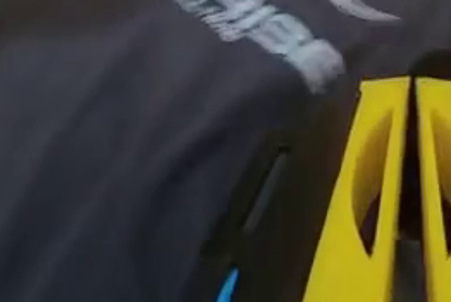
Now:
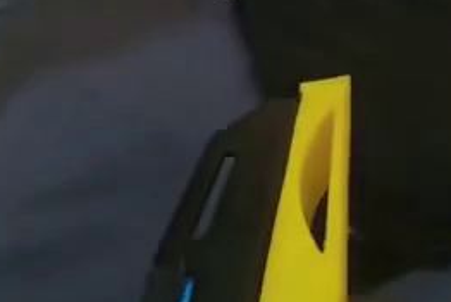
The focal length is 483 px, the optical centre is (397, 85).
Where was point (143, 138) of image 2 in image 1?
[55, 148]
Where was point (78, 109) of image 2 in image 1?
out of view
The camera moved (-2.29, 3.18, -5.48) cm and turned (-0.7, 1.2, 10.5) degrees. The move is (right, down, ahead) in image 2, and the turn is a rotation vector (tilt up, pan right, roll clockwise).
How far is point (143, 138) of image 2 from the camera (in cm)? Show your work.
In image 1: (55, 148)
Lens distortion: too large to triangulate
Estimated depth ≈ 27.2 cm
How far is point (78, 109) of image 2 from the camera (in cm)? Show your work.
In image 1: out of view, so can't triangulate
Estimated depth ≈ 27.6 cm
